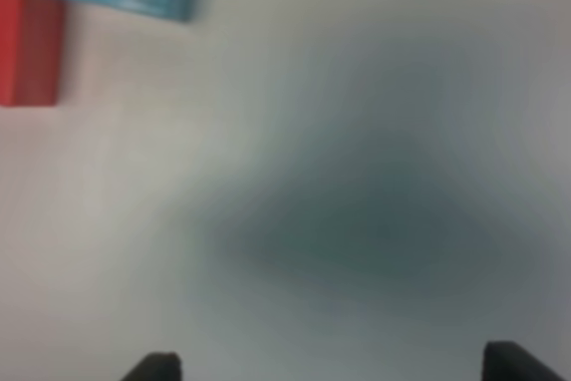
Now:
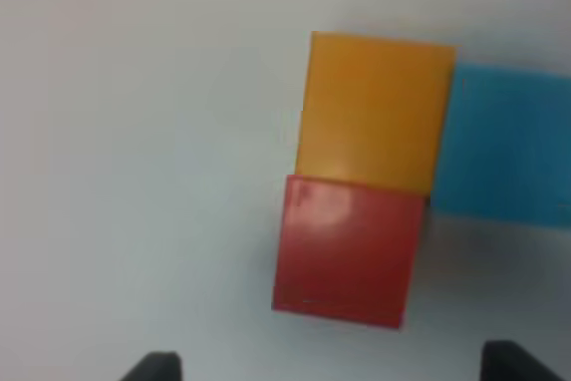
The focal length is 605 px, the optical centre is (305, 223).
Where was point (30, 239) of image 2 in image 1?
out of view
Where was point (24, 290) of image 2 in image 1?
out of view
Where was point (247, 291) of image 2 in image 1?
out of view
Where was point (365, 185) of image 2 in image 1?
out of view
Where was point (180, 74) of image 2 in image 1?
out of view
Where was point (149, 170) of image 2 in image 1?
out of view
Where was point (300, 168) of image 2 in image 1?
out of view
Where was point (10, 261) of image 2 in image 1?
out of view
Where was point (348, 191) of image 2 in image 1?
out of view
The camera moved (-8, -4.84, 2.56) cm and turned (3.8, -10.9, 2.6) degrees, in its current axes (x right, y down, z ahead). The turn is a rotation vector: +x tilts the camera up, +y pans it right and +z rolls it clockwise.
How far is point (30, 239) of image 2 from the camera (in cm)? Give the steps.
Match in image 1: out of view, so can't triangulate
Depth: about 24.1 cm
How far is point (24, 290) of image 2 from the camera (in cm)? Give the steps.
Match in image 1: out of view, so can't triangulate
Depth: about 24.4 cm
